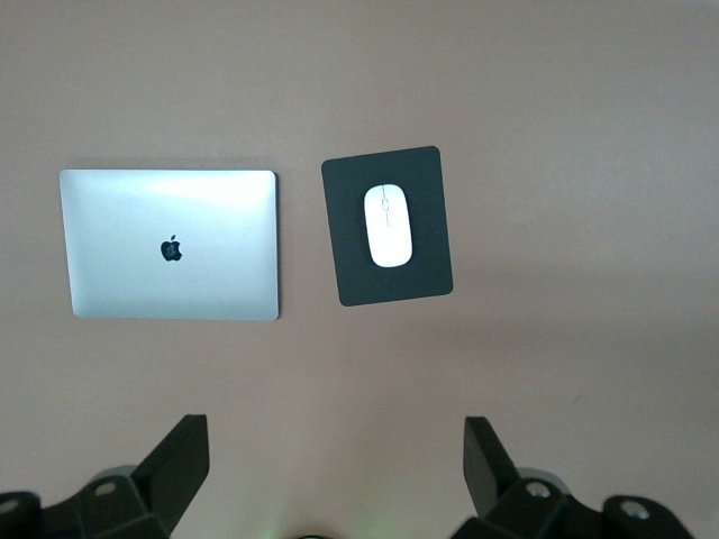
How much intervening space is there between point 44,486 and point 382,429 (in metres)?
0.541

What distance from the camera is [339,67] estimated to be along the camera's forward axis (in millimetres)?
582

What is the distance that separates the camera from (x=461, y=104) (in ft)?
1.927

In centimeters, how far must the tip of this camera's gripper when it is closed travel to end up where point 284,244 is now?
47.7

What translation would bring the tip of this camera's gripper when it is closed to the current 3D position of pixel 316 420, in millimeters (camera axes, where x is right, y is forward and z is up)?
(-61, 494, -159)

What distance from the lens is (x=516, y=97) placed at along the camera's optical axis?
58.5 centimetres

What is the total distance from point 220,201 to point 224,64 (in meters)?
0.183

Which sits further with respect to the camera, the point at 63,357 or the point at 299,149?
the point at 63,357

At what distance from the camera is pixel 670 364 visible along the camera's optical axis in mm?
640

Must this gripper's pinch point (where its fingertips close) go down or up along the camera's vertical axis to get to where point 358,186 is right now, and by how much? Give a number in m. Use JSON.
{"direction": "up", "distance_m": 0.184}

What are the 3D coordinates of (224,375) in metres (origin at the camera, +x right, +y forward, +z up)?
(-0.208, 0.649, -0.151)

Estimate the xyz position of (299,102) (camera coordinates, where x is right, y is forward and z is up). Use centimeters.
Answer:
(-8.6, 58.9, 23.3)

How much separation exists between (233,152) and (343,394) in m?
0.384

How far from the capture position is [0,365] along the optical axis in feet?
2.135

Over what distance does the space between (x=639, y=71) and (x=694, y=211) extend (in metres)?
0.209

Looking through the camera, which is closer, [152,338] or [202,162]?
[202,162]

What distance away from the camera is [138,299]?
2.064 feet

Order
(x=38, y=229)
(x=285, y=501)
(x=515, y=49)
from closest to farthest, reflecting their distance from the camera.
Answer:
(x=515, y=49)
(x=38, y=229)
(x=285, y=501)

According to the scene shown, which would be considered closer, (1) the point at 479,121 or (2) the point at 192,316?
(1) the point at 479,121

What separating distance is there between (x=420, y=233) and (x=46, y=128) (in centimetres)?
53.9

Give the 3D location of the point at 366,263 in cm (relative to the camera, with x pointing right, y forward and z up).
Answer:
(0.5, 62.1, 1.6)

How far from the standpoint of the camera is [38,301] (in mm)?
635

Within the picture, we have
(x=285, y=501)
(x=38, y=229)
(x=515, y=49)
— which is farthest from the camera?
(x=285, y=501)

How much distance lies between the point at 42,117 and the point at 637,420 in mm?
965

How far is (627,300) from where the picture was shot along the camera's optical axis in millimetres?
626

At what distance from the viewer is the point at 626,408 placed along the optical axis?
651mm

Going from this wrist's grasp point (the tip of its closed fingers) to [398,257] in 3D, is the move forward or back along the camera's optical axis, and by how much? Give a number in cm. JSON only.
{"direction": "forward", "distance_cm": 43.6}
